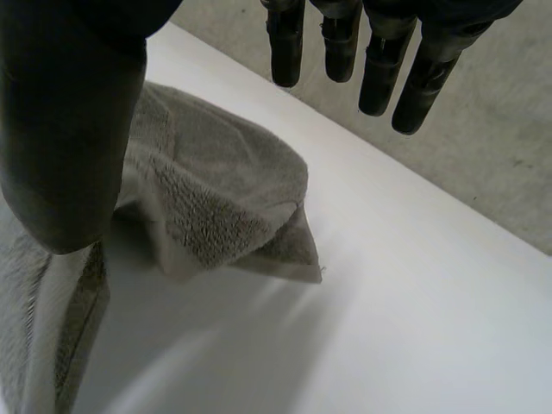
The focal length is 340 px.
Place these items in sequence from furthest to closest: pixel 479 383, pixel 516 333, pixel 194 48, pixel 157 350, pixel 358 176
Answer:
pixel 194 48 → pixel 358 176 → pixel 516 333 → pixel 479 383 → pixel 157 350

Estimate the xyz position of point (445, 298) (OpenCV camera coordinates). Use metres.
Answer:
(0.180, 0.099, 0.352)

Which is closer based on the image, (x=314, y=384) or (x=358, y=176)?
(x=314, y=384)

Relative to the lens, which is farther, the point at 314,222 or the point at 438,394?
the point at 314,222

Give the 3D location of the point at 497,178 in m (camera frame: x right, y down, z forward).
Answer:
(0.396, -0.045, 0.595)

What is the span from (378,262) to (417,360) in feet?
0.355

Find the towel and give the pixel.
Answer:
[216,191]

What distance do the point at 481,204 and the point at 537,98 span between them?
7.59 inches

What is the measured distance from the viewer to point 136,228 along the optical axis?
0.271 metres

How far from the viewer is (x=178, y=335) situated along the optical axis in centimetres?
22.3

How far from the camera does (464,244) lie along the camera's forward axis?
480mm

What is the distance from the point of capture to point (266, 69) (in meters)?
0.756

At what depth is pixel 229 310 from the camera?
25.0 cm

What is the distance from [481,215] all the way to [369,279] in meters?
0.411

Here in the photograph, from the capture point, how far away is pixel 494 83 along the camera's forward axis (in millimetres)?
556

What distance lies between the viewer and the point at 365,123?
2.245 feet

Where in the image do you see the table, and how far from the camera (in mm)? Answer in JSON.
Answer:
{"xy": [388, 302], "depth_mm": 320}

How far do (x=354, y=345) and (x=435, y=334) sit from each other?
0.088m

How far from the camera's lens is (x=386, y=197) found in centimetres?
50.4
